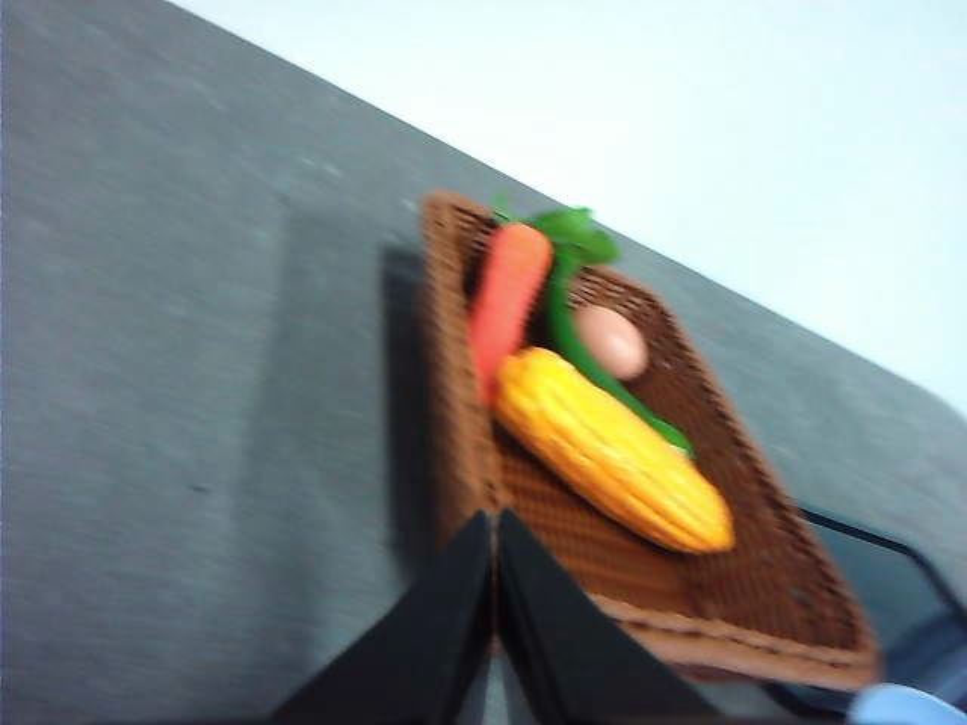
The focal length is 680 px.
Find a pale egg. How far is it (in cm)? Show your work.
Position in the image: (612, 340)
Opposite edges: (581, 308), (644, 371)
Apparent size = √((644 - 581)² + (371 - 308)²) = 89 px
Physical size ≈ 5.8 cm
Depth = focal length · physical size / apparent size = 680 · 5.8 / 89 = 44.3 cm
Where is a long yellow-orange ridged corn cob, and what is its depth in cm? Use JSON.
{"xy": [612, 447], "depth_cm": 31.4}
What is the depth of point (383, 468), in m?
0.301
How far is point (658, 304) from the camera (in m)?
0.479
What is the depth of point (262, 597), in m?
0.226
